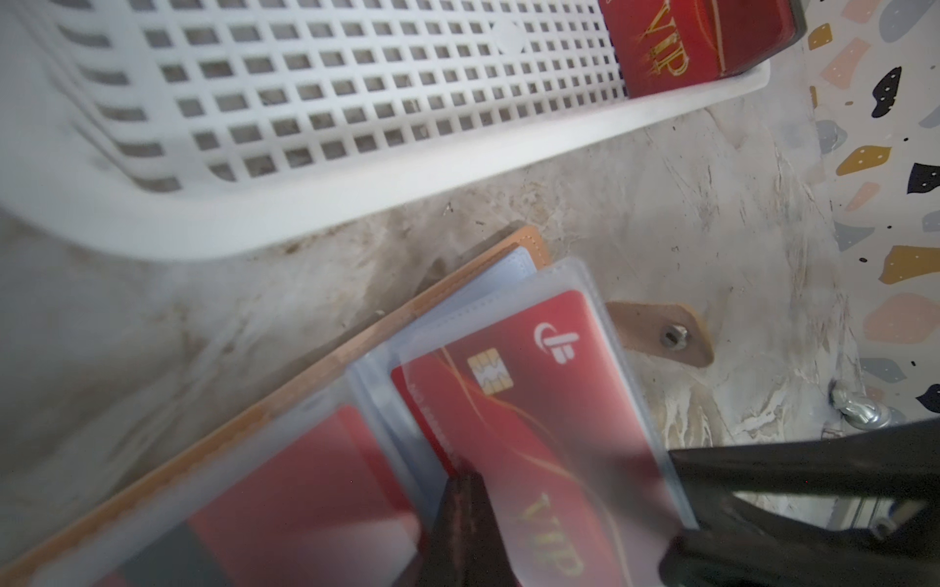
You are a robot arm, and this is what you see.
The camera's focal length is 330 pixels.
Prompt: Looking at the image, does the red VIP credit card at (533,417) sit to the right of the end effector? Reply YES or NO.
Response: YES

